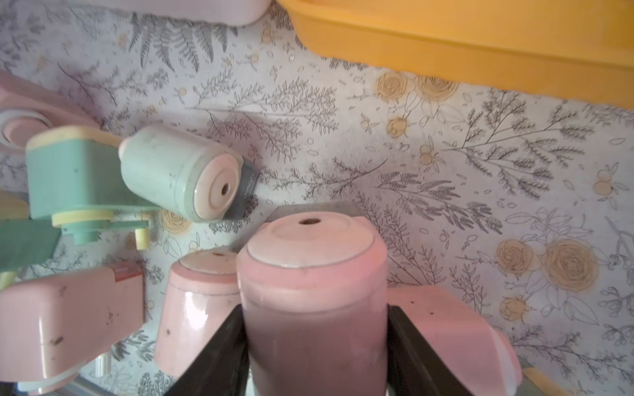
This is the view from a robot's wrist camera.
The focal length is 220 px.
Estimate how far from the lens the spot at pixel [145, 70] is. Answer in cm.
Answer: 26.0 centimetres
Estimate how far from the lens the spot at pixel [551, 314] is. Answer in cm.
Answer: 18.1 centimetres
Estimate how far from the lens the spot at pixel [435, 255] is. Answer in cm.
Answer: 19.7 centimetres
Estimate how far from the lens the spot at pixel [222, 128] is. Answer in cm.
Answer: 23.8 centimetres
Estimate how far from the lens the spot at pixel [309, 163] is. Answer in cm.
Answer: 22.1 centimetres
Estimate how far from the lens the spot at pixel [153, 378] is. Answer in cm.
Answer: 22.2 centimetres
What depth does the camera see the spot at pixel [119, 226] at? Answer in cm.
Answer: 20.2 centimetres
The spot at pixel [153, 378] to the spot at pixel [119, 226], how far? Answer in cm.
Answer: 14.7 centimetres
